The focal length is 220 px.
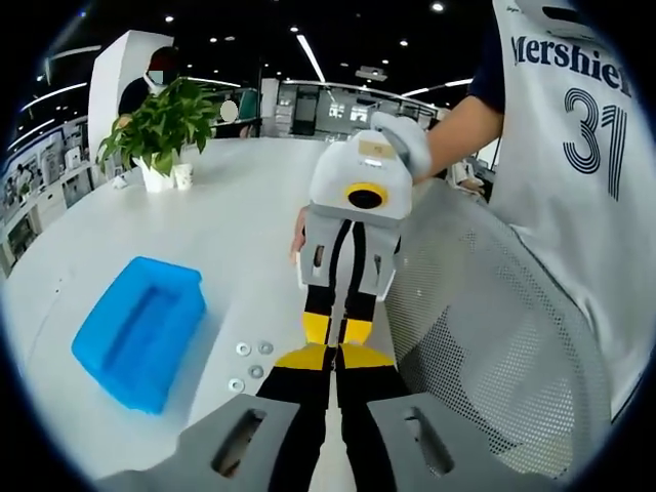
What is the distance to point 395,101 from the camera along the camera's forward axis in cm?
428.7

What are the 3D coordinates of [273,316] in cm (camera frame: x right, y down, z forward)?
(-6.9, 8.0, 23.8)

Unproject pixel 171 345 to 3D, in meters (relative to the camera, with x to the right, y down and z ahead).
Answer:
(-0.154, 0.095, 0.150)

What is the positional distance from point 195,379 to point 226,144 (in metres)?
1.494

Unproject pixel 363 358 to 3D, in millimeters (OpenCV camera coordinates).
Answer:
(15, 52, 91)

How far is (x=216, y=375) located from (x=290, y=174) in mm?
650

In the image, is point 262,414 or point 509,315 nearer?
point 262,414

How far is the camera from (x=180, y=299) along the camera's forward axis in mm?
172

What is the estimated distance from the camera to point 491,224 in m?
0.206

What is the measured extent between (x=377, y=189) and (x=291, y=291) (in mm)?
184

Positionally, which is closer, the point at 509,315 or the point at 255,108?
the point at 509,315

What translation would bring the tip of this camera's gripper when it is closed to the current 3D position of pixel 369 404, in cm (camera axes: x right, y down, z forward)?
(0.8, -1.0, -6.2)

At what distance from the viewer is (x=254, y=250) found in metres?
0.335

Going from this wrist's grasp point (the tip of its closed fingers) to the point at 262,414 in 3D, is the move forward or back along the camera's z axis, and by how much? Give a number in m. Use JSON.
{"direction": "back", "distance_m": 0.067}

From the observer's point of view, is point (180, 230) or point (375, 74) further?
point (375, 74)

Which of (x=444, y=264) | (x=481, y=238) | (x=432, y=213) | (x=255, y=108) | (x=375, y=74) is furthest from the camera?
(x=375, y=74)

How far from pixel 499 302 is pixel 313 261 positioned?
0.193 metres

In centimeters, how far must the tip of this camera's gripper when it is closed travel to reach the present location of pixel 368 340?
12.6

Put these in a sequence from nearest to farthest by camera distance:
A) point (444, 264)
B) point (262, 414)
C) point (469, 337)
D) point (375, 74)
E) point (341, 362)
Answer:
point (262, 414), point (341, 362), point (469, 337), point (444, 264), point (375, 74)

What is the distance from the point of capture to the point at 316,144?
1.405 meters

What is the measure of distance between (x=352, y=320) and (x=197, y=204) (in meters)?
0.473

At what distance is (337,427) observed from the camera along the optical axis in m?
0.141

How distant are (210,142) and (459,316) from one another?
5.642ft

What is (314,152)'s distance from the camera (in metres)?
1.113

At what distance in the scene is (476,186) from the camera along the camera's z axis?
1584mm

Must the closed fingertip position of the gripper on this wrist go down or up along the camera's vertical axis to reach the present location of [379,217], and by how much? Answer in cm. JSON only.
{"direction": "up", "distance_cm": 8.0}

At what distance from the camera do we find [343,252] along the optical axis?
1.195ft
